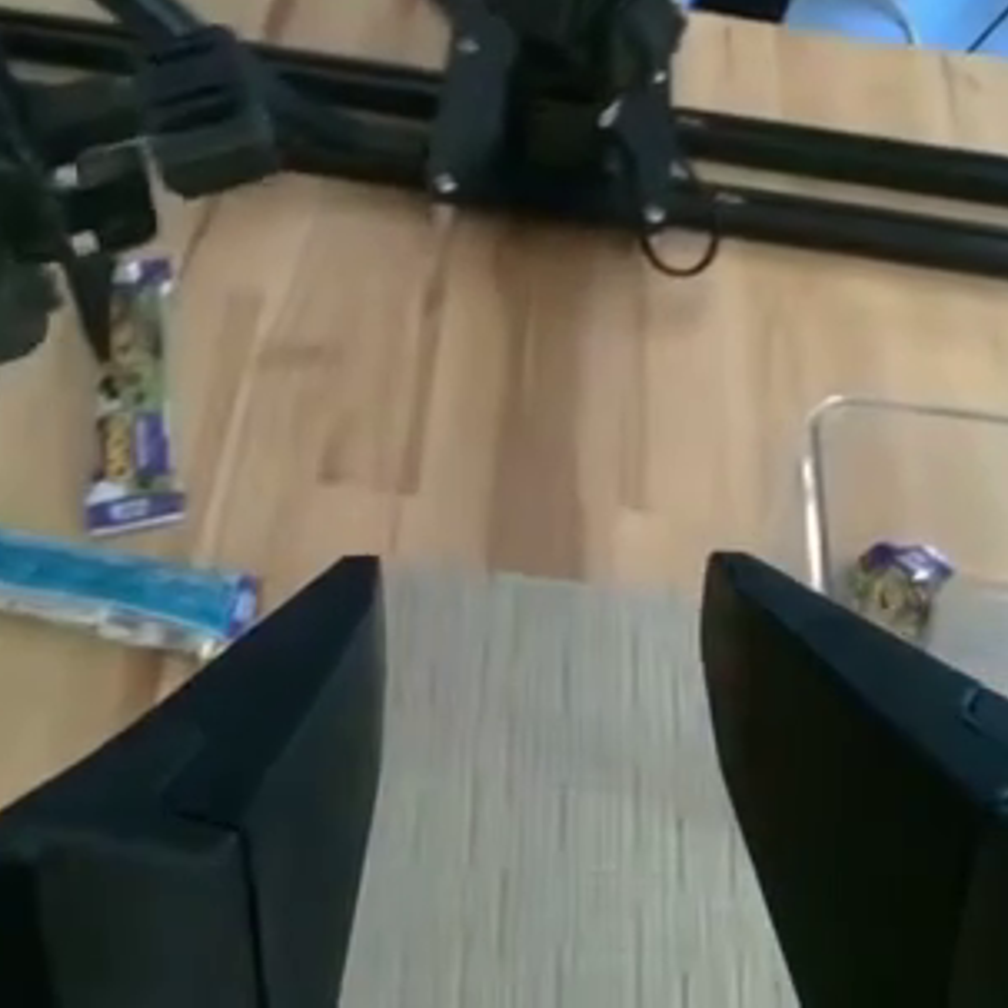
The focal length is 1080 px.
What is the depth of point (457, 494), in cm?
47.9
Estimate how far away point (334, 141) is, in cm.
56.8
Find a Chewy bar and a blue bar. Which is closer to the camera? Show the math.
Chewy bar: pixel (134, 394), depth ≈ 47.5 cm
Blue bar: pixel (81, 583), depth ≈ 42.5 cm
Depths: 42.5 < 47.5
Closer to the camera: blue bar
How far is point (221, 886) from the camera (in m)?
0.056
